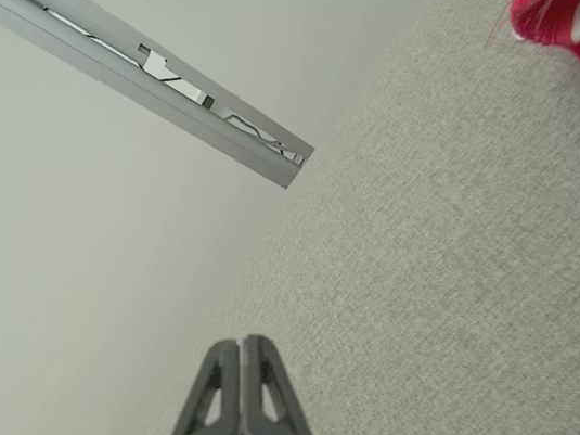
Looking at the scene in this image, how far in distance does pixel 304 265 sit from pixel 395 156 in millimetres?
82

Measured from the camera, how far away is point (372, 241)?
26.6 centimetres

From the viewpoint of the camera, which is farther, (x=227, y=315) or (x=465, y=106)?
(x=227, y=315)

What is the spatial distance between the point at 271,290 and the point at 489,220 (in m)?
0.165

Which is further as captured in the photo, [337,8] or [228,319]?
[337,8]

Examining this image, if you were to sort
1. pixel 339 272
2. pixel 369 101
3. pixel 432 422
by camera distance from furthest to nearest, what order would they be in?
1. pixel 369 101
2. pixel 339 272
3. pixel 432 422

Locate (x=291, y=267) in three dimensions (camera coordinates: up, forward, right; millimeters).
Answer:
(-31, 332, 0)

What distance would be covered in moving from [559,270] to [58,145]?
579mm

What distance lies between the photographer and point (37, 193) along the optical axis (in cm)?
63.2

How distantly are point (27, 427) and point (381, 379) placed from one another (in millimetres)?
787

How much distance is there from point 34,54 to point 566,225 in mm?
565

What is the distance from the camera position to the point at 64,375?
75.9 centimetres

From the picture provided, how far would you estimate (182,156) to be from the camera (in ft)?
2.142

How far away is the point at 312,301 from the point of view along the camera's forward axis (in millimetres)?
287

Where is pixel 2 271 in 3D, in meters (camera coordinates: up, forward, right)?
(-0.071, 0.663, -0.381)

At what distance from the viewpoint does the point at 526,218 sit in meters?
0.195

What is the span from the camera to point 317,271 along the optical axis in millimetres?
300

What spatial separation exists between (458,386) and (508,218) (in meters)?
0.064

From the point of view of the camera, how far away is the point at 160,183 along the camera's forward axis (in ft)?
2.180

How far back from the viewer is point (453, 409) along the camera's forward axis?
17.9 centimetres

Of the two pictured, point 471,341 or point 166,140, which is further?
point 166,140

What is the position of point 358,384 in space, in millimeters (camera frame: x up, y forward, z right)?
(-70, 222, 28)

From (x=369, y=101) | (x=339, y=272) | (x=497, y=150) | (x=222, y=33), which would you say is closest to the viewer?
(x=497, y=150)
